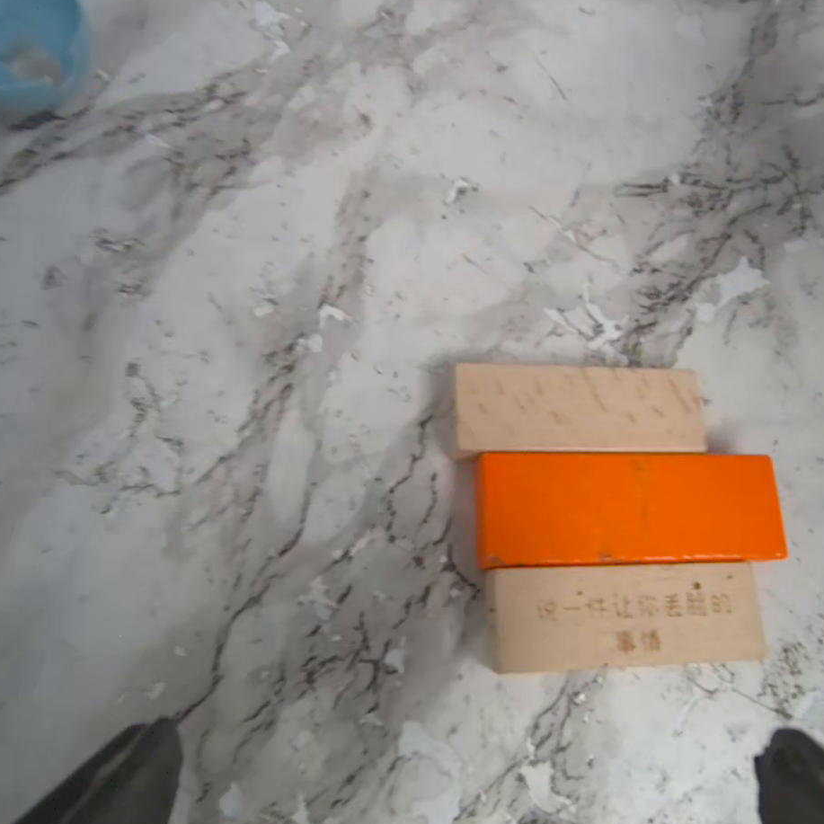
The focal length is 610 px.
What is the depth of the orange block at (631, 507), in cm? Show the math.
Actual size ≈ 9.1 cm
Opposite edges: (477, 511), (779, 505)
Size in pixels = √((779 − 477)² + (511 − 505)²) = 302 px
Distance = focal length × actual size / size in pixels = 610 × 9.1 / 302 = 18.4 cm
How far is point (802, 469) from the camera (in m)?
0.202
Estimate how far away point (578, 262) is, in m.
0.210
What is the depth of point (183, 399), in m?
0.175
